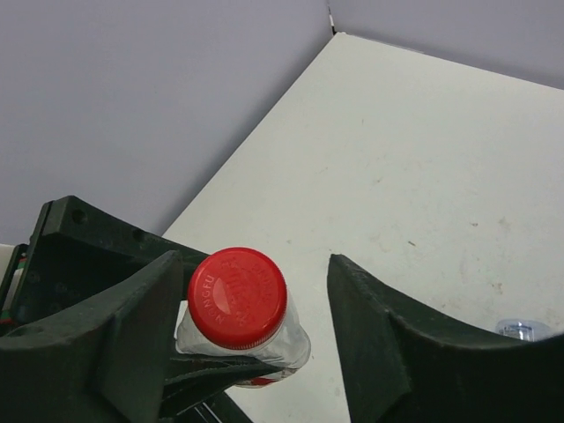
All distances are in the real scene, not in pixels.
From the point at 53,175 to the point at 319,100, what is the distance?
507mm

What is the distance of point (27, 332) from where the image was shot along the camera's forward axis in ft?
0.227

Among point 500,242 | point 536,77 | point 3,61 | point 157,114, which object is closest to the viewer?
point 3,61

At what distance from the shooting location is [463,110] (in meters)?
0.671

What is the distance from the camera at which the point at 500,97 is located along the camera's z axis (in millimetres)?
662

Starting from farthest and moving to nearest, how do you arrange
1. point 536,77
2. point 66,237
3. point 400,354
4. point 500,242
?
point 536,77 → point 500,242 → point 66,237 → point 400,354

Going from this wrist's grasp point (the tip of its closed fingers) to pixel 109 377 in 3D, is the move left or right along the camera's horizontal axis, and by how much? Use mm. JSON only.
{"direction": "left", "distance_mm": 23}

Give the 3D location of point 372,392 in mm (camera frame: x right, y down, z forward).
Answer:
(21, 42, 90)

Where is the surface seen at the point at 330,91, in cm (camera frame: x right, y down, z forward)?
(9.9, -24.5, 78.3)

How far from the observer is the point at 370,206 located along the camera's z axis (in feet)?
2.094

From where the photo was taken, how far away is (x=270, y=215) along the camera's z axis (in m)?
0.686

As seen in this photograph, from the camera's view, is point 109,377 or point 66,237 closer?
point 109,377

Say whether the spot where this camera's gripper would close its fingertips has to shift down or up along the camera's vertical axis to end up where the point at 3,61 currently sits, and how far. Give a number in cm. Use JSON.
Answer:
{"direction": "up", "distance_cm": 19.5}

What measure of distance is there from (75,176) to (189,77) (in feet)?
0.806

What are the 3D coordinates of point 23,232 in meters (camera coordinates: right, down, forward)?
(-0.377, 0.030, 0.533)

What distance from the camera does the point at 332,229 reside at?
0.639 m

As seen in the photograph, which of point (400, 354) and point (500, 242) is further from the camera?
point (500, 242)

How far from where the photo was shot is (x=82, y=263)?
7.38 inches

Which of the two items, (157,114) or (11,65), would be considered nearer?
(11,65)

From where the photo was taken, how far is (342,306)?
120 millimetres

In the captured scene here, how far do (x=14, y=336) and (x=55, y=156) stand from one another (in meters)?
0.540

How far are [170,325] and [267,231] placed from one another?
551 mm

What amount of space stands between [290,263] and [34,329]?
566 mm

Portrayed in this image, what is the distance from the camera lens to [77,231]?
176mm

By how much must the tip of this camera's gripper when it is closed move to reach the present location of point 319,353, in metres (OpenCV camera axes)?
(0.064, 0.187, 0.404)

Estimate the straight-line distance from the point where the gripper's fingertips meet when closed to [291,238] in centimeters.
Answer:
50.6

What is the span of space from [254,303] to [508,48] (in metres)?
0.716
